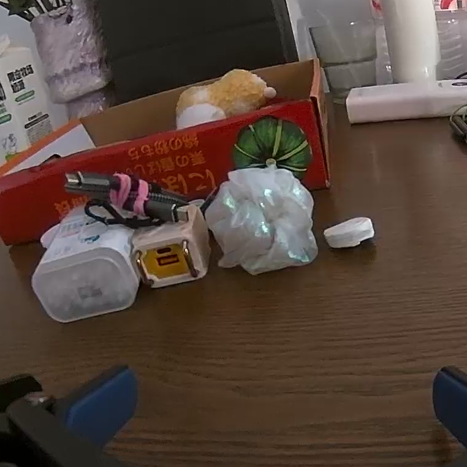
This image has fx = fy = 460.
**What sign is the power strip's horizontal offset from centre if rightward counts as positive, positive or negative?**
positive

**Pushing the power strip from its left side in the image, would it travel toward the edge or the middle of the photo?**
the edge

